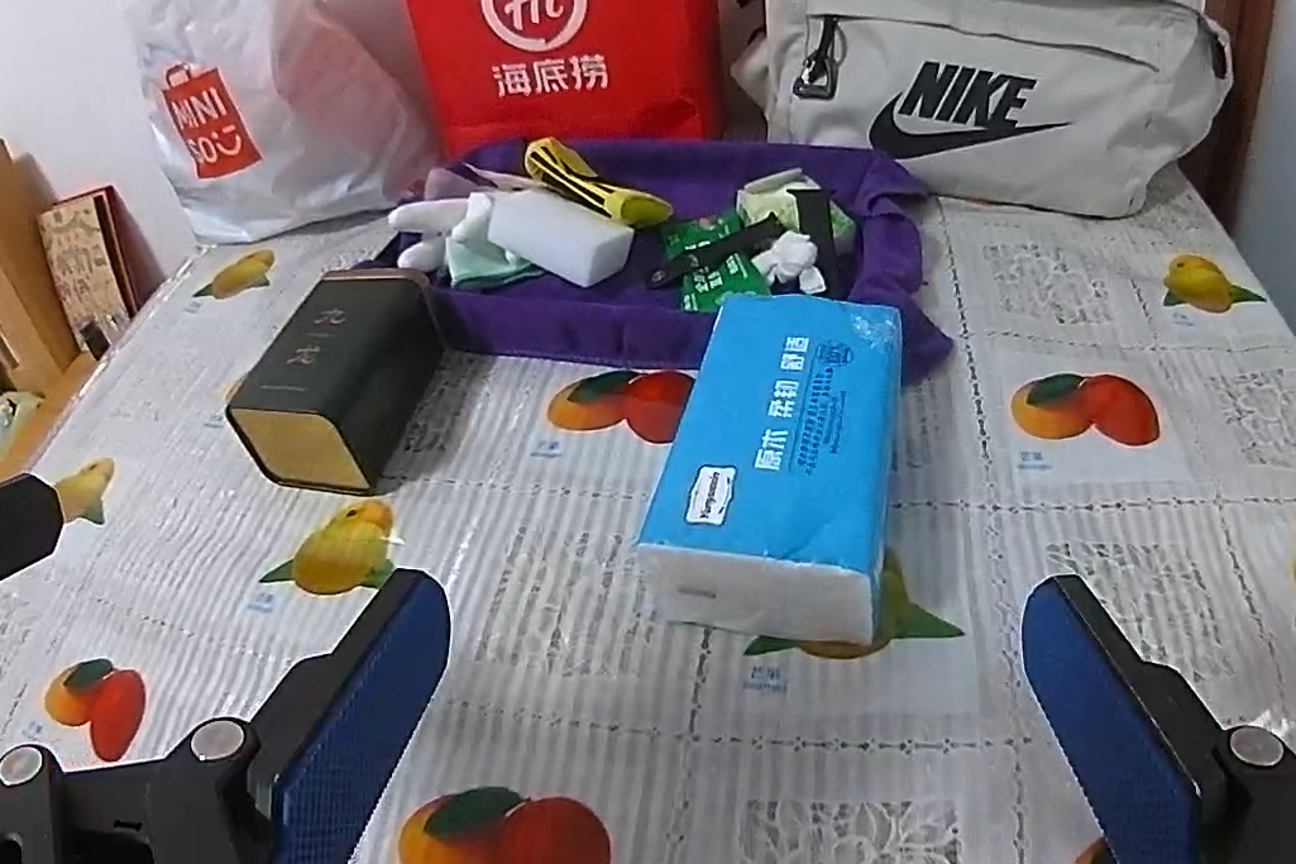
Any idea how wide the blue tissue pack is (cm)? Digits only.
8.9

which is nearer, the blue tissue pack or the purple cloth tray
blue tissue pack

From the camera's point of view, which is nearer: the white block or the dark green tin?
dark green tin

